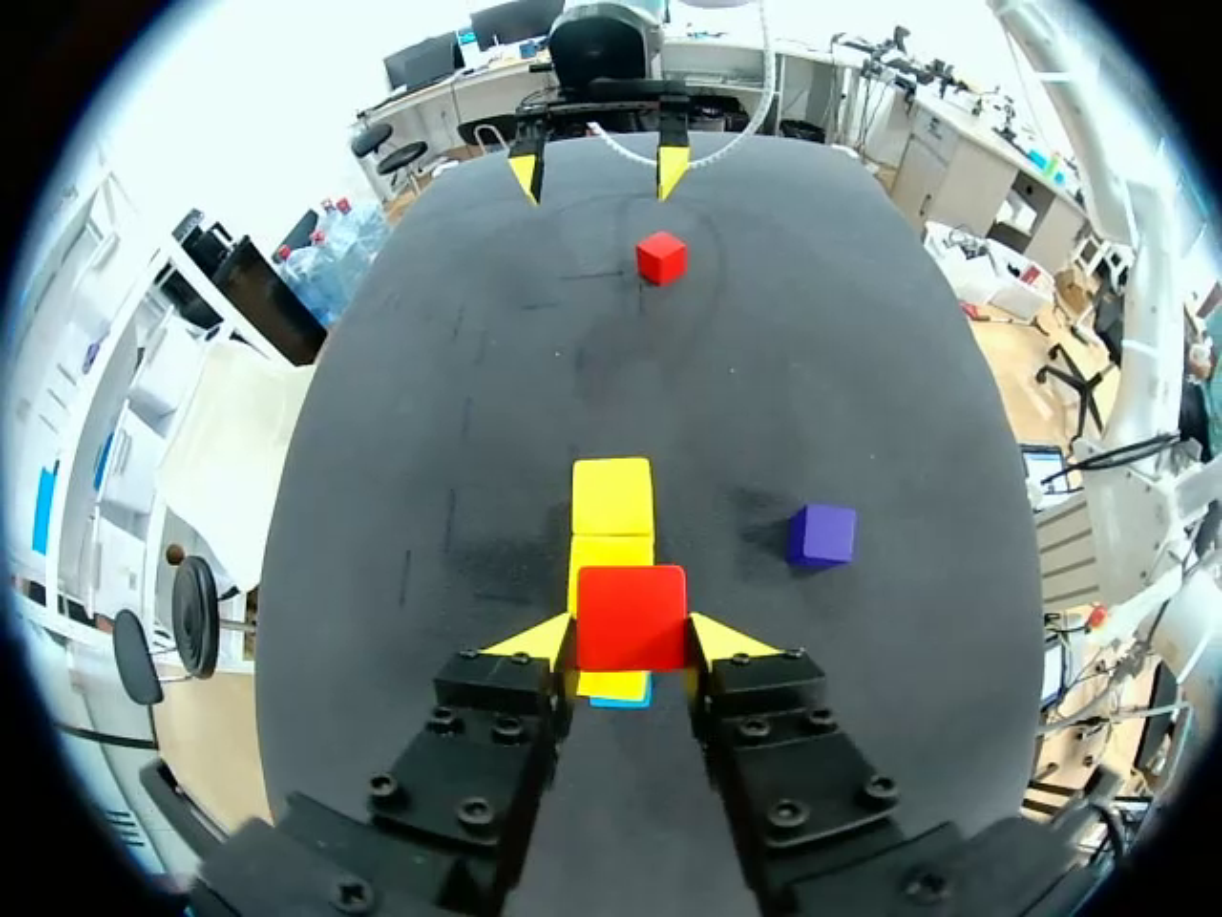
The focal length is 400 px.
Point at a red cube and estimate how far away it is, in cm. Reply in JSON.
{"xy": [634, 616], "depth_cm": 10.5}
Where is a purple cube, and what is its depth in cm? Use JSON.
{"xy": [825, 535], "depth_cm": 19.7}
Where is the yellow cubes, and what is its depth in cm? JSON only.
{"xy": [615, 501], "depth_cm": 15.3}
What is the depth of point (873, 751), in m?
0.169
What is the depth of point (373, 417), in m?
0.292
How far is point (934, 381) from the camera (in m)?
0.263
